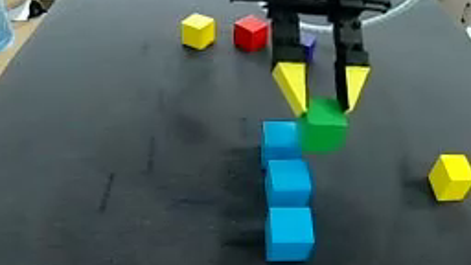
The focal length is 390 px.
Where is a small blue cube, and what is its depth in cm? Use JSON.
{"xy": [287, 223], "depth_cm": 26.7}
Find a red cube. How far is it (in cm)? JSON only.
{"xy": [251, 32], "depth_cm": 44.7}
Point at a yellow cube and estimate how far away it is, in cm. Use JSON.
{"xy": [451, 177], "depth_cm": 28.6}
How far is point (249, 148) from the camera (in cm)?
35.8
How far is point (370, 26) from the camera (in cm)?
51.6
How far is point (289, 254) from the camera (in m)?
0.27
